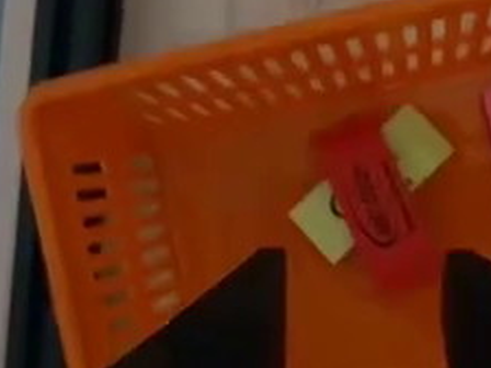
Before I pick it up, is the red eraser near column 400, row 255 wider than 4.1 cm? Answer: No.
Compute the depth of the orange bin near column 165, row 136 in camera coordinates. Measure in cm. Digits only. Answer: 21.5
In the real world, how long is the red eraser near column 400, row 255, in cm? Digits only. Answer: 5.0
